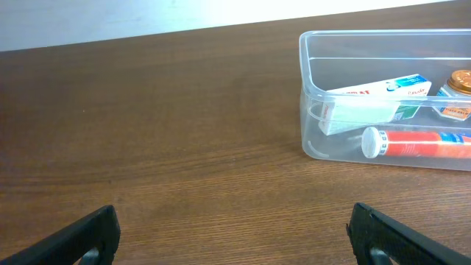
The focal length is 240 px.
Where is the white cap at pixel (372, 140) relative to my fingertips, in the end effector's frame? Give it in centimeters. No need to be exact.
right 14; down 5; forward 15
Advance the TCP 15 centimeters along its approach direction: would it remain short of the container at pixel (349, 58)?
yes
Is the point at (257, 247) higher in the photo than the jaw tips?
no
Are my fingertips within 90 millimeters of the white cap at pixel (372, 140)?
no
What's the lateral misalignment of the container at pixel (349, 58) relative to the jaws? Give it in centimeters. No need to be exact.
right 14
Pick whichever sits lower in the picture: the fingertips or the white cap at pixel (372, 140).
the fingertips
